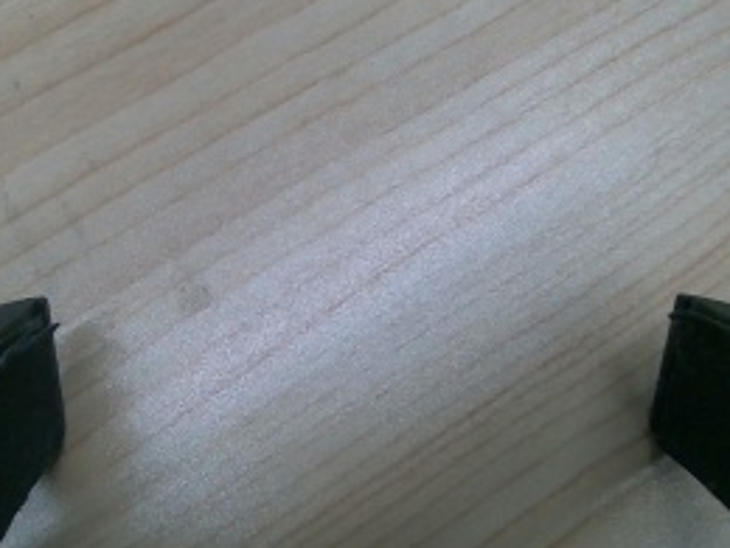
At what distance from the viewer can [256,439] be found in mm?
97

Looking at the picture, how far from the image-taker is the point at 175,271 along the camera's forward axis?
0.103 m

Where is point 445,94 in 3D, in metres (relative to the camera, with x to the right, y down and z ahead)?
(0.015, -0.034, 0.118)

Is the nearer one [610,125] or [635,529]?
[635,529]

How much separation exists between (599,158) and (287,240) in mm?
59

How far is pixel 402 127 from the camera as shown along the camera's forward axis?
0.377 ft

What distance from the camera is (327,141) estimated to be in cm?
11.3

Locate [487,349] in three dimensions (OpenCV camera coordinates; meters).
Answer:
(0.020, 0.013, 0.105)

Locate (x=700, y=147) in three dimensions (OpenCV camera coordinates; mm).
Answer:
(61, -23, 119)

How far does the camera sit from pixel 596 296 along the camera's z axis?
0.357 feet

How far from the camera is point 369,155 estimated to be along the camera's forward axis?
0.113m

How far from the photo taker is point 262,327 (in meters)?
0.102

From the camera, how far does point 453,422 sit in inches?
3.96

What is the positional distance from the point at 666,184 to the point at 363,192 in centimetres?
5.5

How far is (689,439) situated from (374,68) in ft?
0.264

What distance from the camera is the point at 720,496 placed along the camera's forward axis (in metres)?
0.080

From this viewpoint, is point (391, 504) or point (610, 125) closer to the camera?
point (391, 504)

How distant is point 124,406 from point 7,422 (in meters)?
0.029

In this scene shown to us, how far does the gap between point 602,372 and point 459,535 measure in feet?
0.117

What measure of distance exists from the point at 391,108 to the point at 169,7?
4.9cm
